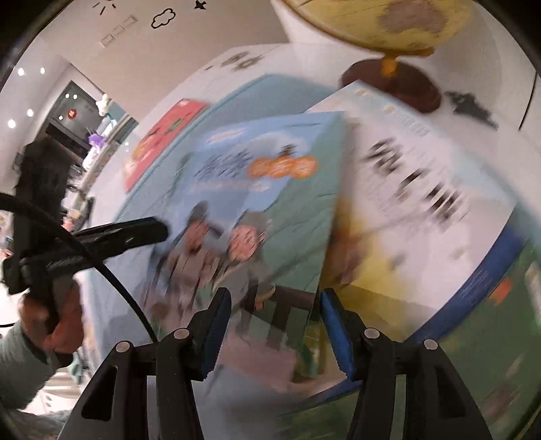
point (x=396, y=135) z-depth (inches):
5.5
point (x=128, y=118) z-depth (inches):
41.7
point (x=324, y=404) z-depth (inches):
3.6
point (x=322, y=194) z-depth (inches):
5.2
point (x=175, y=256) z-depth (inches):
7.2
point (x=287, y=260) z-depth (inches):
5.1
